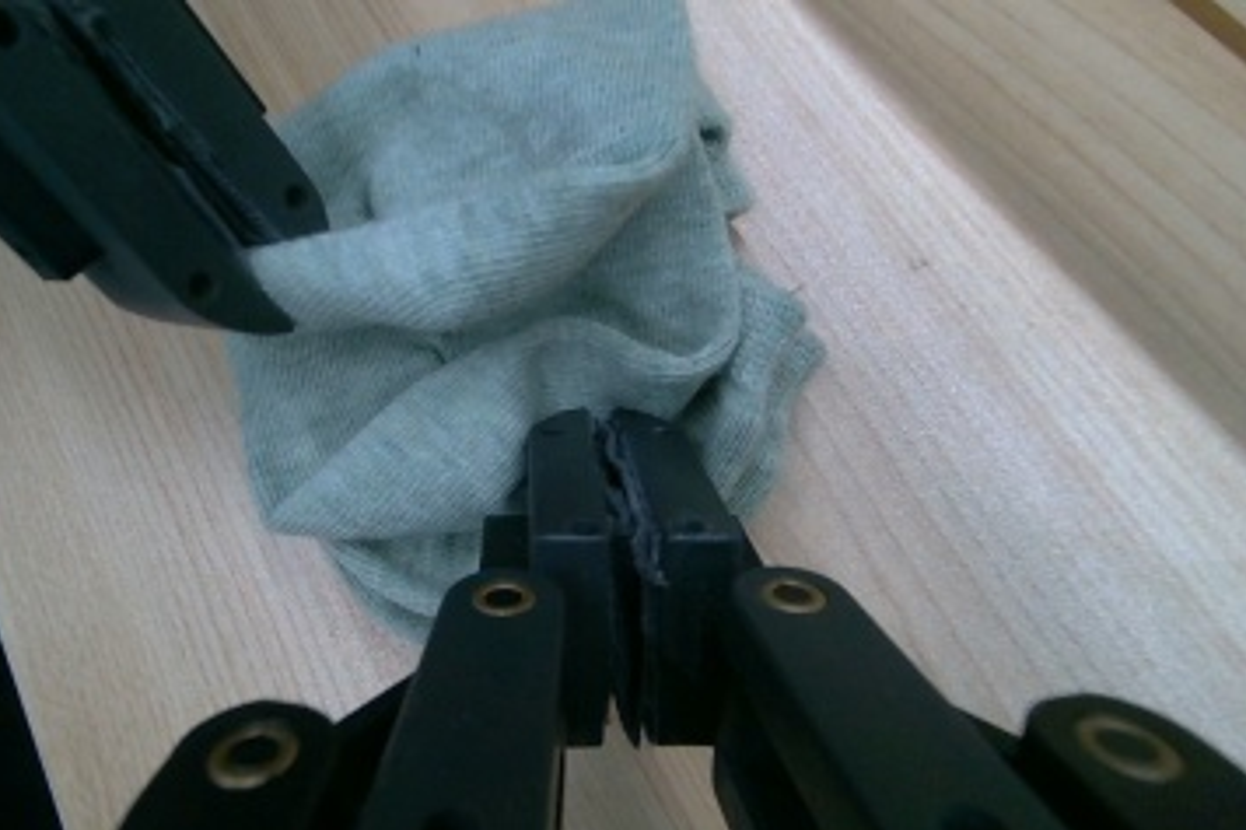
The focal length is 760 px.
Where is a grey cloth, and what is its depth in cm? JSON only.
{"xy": [523, 288], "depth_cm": 8.6}
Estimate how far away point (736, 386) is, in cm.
9.5
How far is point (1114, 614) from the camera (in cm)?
10.2
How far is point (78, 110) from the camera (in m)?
0.070
